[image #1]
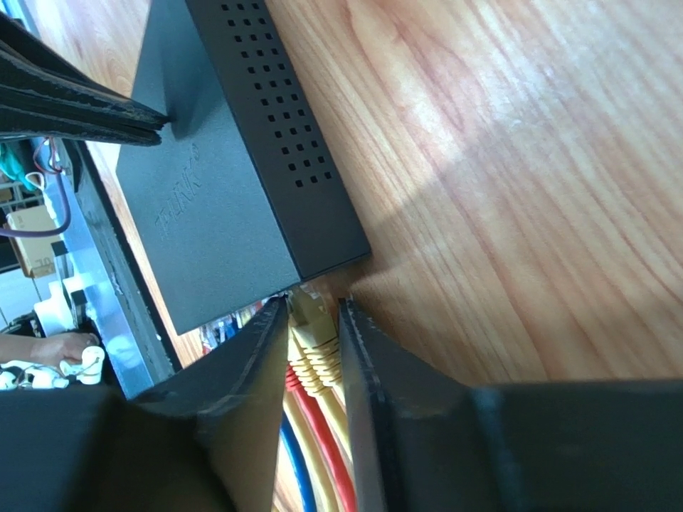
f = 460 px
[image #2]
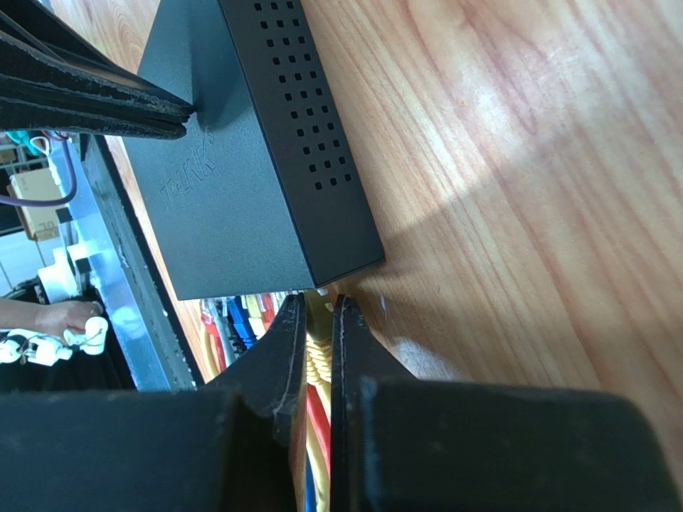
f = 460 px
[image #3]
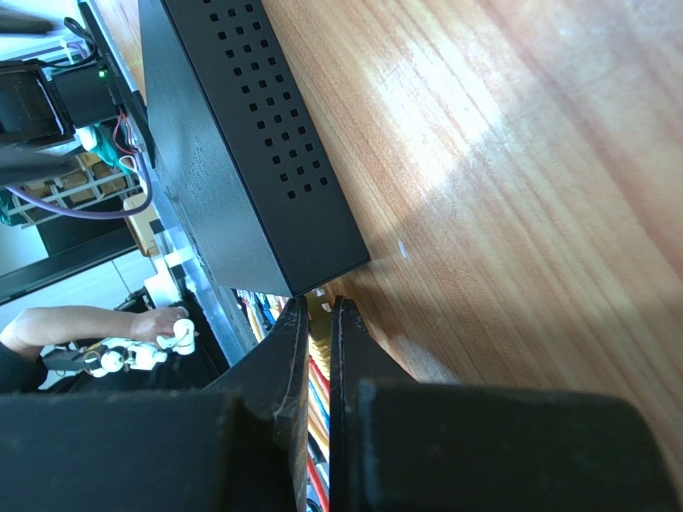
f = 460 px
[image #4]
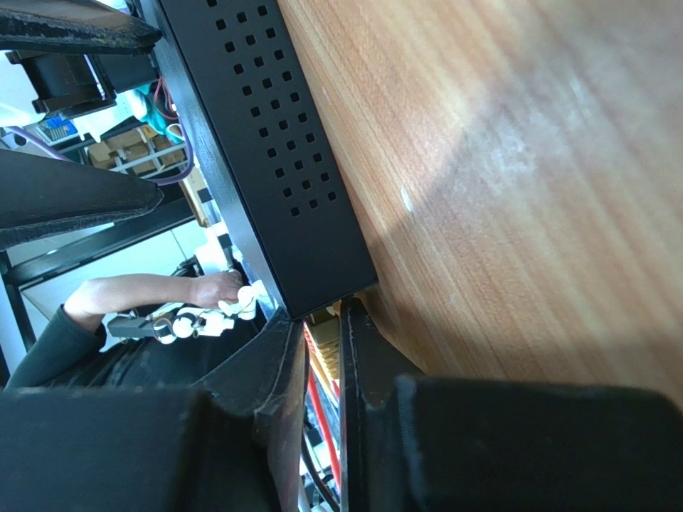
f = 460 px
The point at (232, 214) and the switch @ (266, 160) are 4 cm apart.
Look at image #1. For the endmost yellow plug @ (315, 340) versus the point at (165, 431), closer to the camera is the point at (165, 431).
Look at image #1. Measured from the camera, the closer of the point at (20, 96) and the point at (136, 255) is the point at (20, 96).
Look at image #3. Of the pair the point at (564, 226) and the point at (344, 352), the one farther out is the point at (344, 352).
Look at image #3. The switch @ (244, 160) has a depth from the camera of 12 cm.
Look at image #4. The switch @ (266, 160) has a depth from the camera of 11 cm.
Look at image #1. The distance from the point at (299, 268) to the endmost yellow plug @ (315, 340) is 3 cm.
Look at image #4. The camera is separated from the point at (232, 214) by 14 cm.
